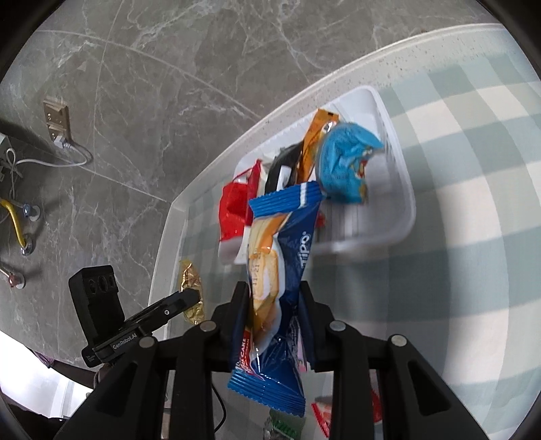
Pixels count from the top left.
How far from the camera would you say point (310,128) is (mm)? About 233 millimeters.
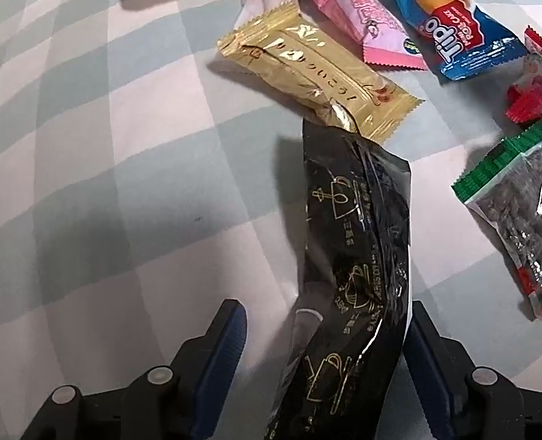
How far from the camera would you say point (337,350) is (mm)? About 95 millimeters.
